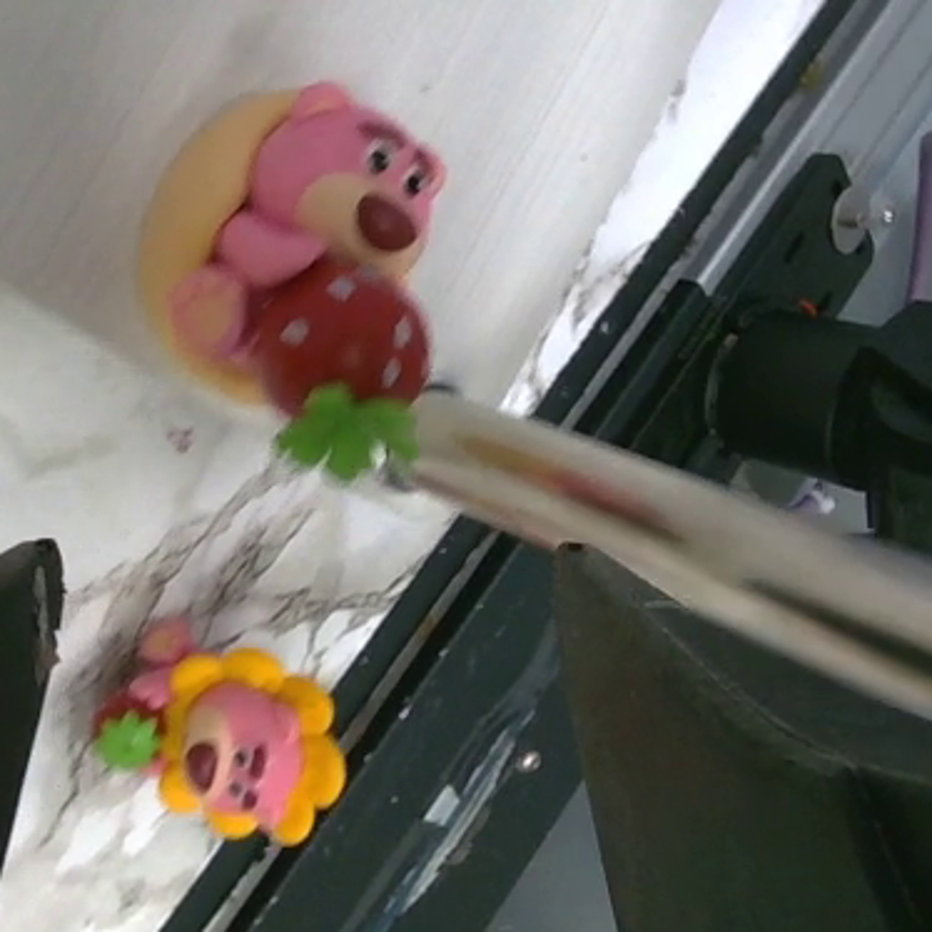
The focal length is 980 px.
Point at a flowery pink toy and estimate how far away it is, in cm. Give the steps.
Position in the image: (225, 728)
Edges: (133, 679), (333, 800)
Span in pixels = √((333 - 133)² + (800 - 679)²) = 234 px
True span ≈ 6.4 cm
Depth = focal length × true span / span in pixels = 980 × 6.4 / 234 = 26.8 cm
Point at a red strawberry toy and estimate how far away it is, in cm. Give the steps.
Position in the image: (342, 335)
Edges: (313, 267), (375, 454)
Span in pixels = √((375 - 313)² + (454 - 267)²) = 197 px
True span ≈ 3.3 cm
Depth = focal length × true span / span in pixels = 980 × 3.3 / 197 = 16.4 cm
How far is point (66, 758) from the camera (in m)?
0.284
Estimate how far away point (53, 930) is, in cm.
29.8
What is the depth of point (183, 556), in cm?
28.8
